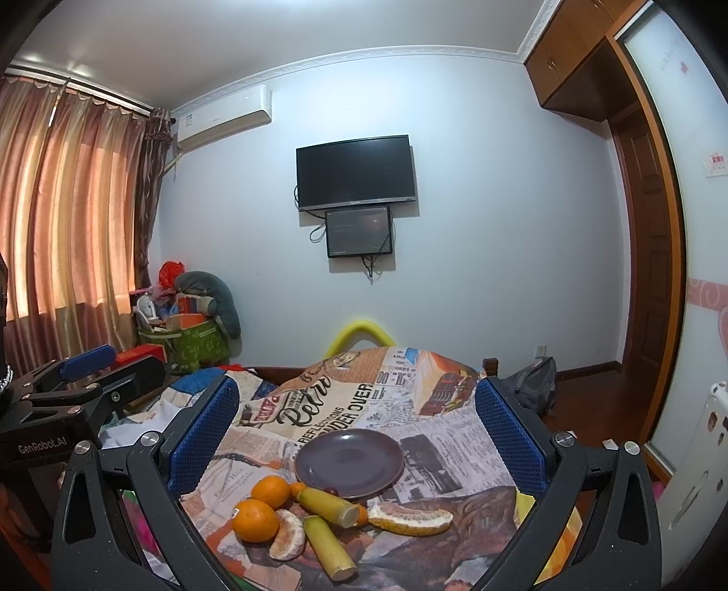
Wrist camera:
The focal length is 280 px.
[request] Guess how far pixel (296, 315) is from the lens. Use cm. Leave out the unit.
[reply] 187
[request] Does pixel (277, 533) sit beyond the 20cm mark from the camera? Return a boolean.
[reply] true
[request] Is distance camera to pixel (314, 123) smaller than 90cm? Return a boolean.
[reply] false
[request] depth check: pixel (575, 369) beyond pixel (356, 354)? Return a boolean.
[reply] true
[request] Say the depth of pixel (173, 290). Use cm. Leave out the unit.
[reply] 180
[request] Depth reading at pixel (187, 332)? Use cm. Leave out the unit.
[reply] 155
